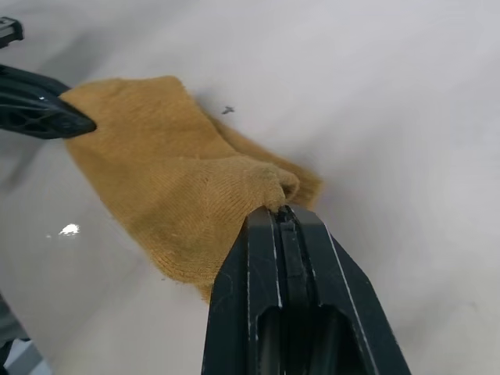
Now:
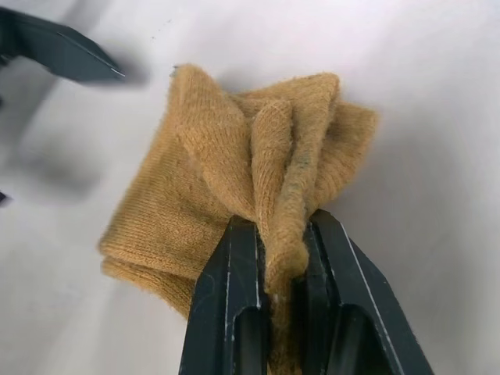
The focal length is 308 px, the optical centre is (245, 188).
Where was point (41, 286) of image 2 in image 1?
[107, 250]
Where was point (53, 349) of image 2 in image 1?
[118, 296]
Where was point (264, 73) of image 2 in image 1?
[294, 133]
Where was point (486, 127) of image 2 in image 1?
[420, 200]
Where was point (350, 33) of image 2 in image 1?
[353, 120]
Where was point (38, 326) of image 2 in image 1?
[104, 278]
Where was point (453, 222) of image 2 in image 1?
[394, 251]
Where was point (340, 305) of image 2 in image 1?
on the gripper
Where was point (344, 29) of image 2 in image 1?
[350, 117]
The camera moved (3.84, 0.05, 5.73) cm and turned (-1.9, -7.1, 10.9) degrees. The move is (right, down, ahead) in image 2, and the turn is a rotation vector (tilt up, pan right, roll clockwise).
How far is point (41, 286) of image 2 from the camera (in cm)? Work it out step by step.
Same point in image 1: (107, 250)
Lens distortion: small
With the camera's turn undone = (107, 250) rotated by (1.9, 7.1, -10.9) degrees = (164, 257)
Parallax in x = 164 - 41 = 123 px
Pixels from centre = 164 - 245 = -81 px
Depth = (focal length · move right - pixels from centre · move ahead) / parallax = (308 · 3.84 - (-81) · 5.73) / 123 = (1182.72 - (-464.13)) / 123 = 1646.85 / 123 = 13.4 cm
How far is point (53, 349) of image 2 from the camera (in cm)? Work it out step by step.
Same point in image 1: (118, 296)
Lens distortion: small
With the camera's turn undone = (118, 296) rotated by (1.9, 7.1, -10.9) degrees = (182, 298)
Parallax in x = 182 - 53 = 129 px
Pixels from centre = 182 - 245 = -63 px
Depth = (focal length · move right - pixels from centre · move ahead) / parallax = (308 · 3.84 - (-63) · 5.73) / 129 = (1182.72 - (-360.99)) / 129 = 1543.71 / 129 = 12.0 cm
